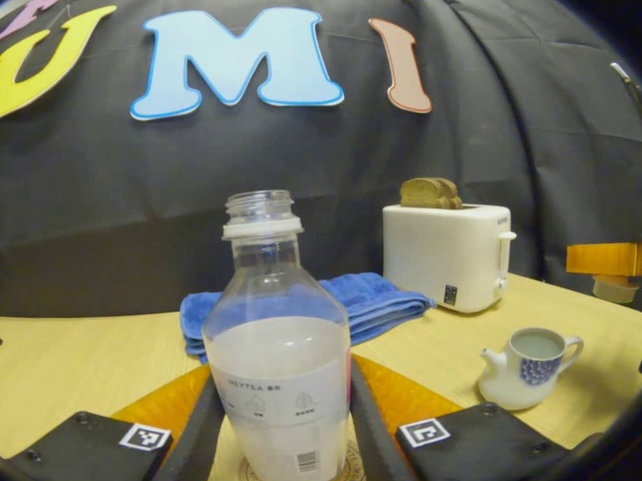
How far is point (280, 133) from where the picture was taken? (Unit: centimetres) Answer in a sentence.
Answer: Point (280, 133) is at a depth of 40.4 centimeters.
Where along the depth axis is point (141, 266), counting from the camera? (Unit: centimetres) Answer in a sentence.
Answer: The picture puts point (141, 266) at a depth of 36.2 centimeters.
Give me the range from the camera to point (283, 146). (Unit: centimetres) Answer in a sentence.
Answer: From the look of it, point (283, 146) is 40.9 centimeters from the camera.
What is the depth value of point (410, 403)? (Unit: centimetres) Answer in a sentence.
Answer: The picture puts point (410, 403) at a depth of 7.7 centimeters.
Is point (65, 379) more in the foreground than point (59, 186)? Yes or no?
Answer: yes
